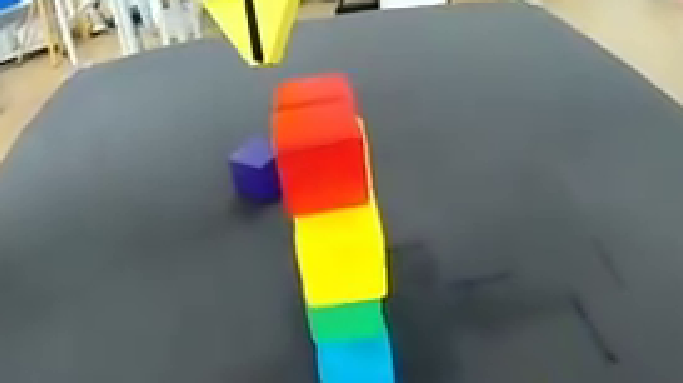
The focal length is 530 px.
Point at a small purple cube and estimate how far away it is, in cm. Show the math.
Position in the image: (253, 166)
Endpoints: (249, 139), (259, 203)
Size in the image = √((259 − 249)² + (203 − 139)²) = 65 px
Real size ≈ 4.5 cm
Distance from the camera = focal length × real size ÷ size in the image = 530 × 4.5 ÷ 65 = 36.7 cm
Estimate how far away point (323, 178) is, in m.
0.180
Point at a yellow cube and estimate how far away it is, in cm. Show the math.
Position in the image: (344, 266)
Endpoints: (333, 212), (351, 301)
Size in the image = √((351 − 333)² + (301 − 212)²) = 91 px
Real size ≈ 3.3 cm
Distance from the camera = focal length × real size ÷ size in the image = 530 × 3.3 ÷ 91 = 19.2 cm
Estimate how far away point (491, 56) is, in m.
0.535
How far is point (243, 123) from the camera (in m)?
0.451
